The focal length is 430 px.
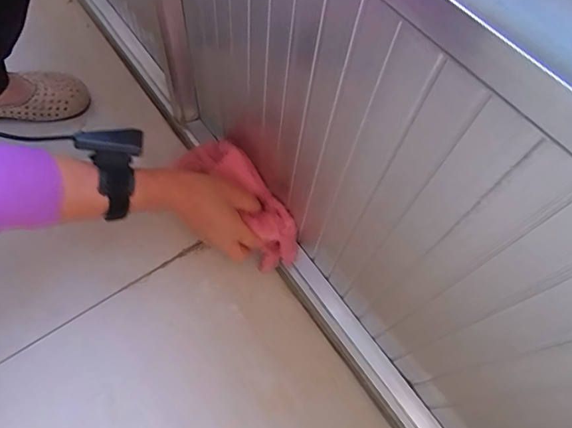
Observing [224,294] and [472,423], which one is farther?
[224,294]

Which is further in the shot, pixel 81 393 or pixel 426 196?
pixel 81 393

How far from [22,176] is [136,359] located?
0.270m

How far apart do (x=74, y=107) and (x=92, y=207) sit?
32.4 cm

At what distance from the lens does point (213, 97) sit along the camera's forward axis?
1.793ft

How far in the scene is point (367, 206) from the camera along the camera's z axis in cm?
35.2

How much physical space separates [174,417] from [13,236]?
0.304 meters

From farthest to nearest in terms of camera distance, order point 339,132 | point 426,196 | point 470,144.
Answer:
1. point 339,132
2. point 426,196
3. point 470,144

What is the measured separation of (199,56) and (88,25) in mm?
413

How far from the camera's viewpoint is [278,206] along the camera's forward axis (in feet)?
1.697

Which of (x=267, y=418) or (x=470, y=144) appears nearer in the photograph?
(x=470, y=144)

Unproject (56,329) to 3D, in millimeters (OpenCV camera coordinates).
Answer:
(-284, 142, 510)

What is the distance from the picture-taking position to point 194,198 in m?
0.464

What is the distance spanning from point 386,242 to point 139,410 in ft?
1.137

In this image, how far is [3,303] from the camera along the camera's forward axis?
1.642 feet

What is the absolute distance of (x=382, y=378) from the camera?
0.501m

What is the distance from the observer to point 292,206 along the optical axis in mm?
508

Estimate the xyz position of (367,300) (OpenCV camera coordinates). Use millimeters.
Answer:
(89, 95, 488)

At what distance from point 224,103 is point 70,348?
35.4 centimetres

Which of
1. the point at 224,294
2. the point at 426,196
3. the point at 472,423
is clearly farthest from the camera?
the point at 224,294

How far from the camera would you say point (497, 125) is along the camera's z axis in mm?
201

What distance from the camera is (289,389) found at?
20.12 inches

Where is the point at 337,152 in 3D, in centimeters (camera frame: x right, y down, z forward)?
(3.9, -4.9, 34.3)
